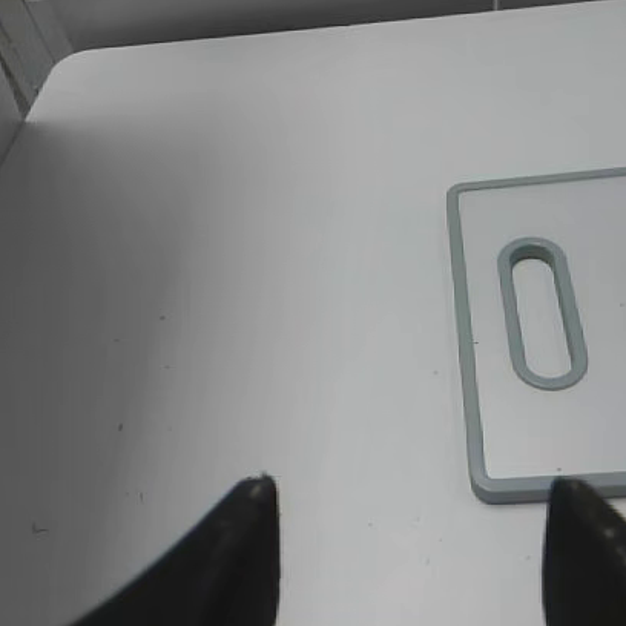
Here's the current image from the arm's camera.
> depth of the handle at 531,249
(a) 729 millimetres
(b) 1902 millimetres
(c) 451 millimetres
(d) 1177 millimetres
c
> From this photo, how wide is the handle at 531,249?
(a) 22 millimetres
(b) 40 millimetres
b
